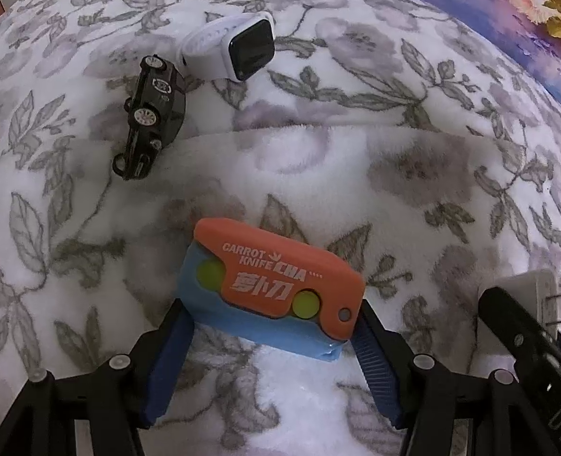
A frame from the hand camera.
So how far away from us is the spot at (214, 309) in this picture? Use a full sentence. -> The picture puts the spot at (214, 309) at a depth of 10.2 cm.
So how far away from us is the spot at (157, 369) in this picture? Use a full sentence. -> The picture puts the spot at (157, 369) at a depth of 7.4 cm.
So how far away from us is the spot at (174, 245) in this picture? Use a full sentence. -> The picture puts the spot at (174, 245) at a depth of 12.6 cm.
So how far away from us is the spot at (385, 347) in this picture? Use a full sentence. -> The picture puts the spot at (385, 347) at a depth of 8.3 cm.
So how far away from us is the spot at (226, 284) in this picture? Use a full sentence. -> The picture puts the spot at (226, 284) at a depth of 10.2 cm.
